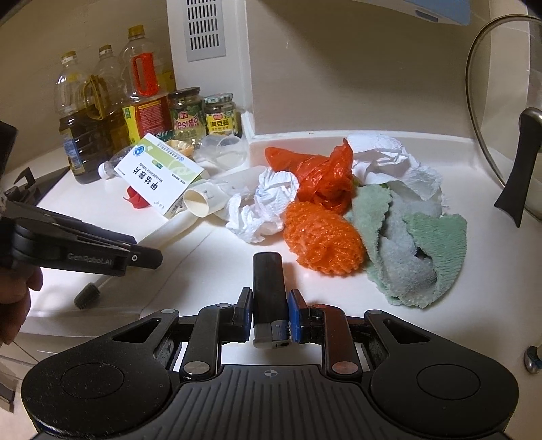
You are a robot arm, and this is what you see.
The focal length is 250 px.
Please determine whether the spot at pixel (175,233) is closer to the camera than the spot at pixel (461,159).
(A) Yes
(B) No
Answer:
(A)
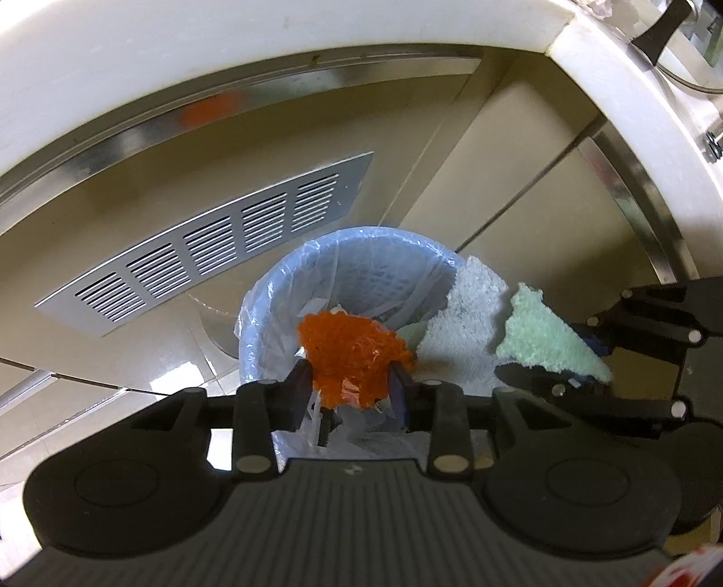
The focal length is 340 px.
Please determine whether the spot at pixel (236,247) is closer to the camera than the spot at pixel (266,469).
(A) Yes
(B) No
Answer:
(B)
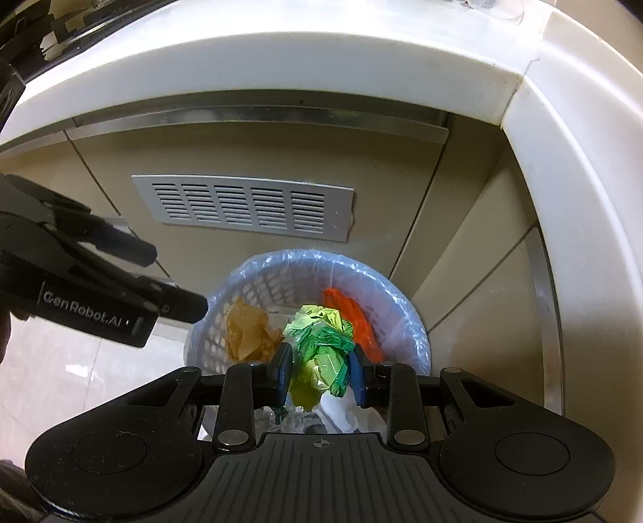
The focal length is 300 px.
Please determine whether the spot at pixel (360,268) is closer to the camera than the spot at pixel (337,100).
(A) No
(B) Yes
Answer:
(A)
